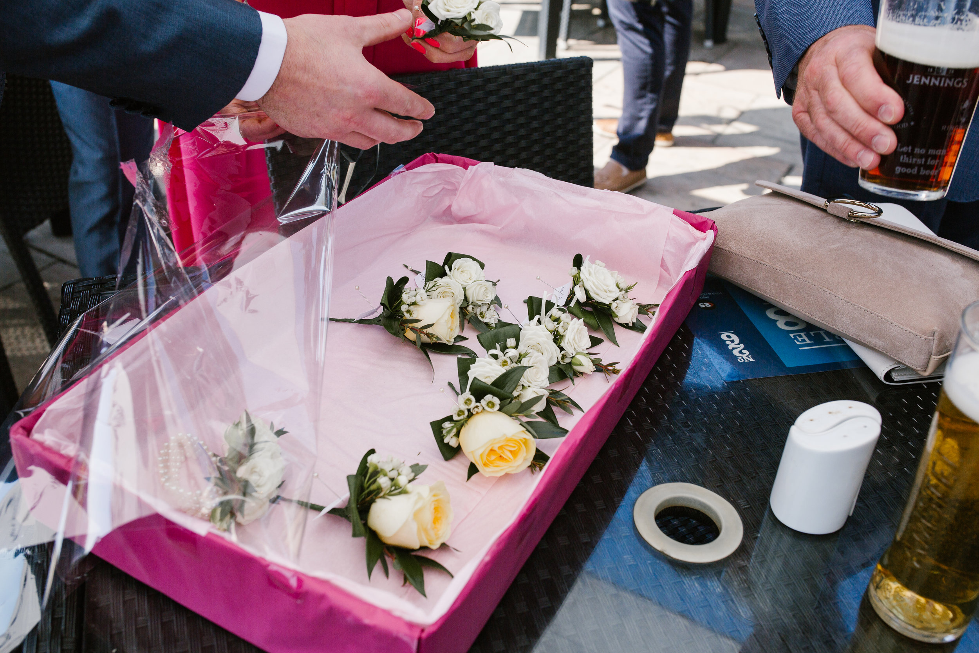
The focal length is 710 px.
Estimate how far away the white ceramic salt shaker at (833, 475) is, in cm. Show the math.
Edge pixels: (845, 400), (801, 531)
Actual size ≈ 14.1 cm
Apparent size = √((845 - 801)² + (531 - 400)²) = 138 px
Distance from the camera = focal length · actual size / apparent size = 710 · 14.1 / 138 = 72.5 cm
